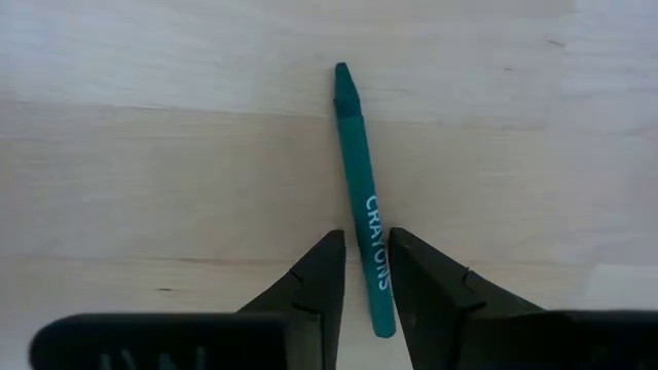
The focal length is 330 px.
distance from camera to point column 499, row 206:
114 mm.
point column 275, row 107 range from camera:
100 mm.
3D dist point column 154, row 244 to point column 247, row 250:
29 mm.
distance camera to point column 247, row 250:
110 mm.
